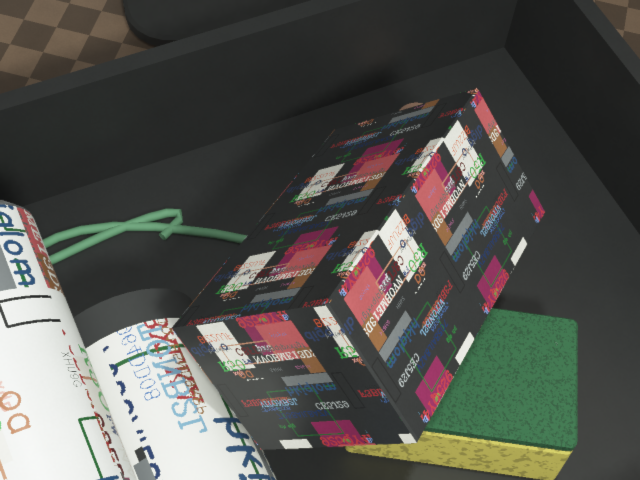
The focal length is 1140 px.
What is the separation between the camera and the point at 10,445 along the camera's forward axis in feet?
1.193

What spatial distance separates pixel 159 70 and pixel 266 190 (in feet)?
0.278

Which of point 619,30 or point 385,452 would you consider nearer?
point 385,452

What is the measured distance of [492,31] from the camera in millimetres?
606

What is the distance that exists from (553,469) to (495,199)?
12.2 centimetres

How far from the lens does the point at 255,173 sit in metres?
0.567

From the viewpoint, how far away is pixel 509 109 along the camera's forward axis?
0.599 m

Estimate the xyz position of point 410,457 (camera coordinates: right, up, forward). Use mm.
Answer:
(39, -93, 484)

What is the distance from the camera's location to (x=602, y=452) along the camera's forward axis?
0.497 m

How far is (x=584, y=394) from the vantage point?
1.678 ft

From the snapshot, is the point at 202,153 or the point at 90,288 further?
the point at 202,153

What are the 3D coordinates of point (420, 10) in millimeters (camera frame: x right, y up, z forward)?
(50, 114, 563)

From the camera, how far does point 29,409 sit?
0.370m

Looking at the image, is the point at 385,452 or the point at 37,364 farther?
the point at 385,452

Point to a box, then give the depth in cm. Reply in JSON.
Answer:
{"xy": [366, 279], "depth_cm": 37.2}

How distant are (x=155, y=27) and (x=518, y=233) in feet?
0.843

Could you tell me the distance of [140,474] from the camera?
413 mm

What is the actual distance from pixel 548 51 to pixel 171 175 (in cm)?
20.2
